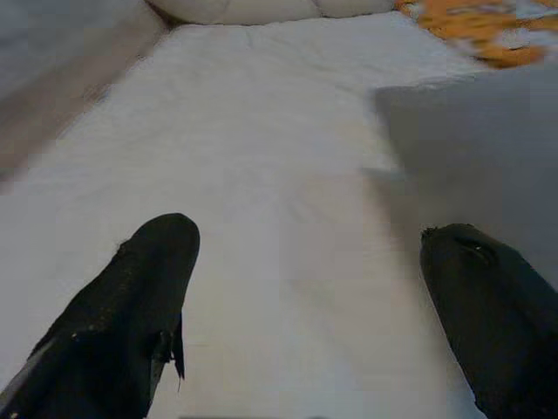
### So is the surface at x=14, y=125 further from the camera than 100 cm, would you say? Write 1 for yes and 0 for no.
0

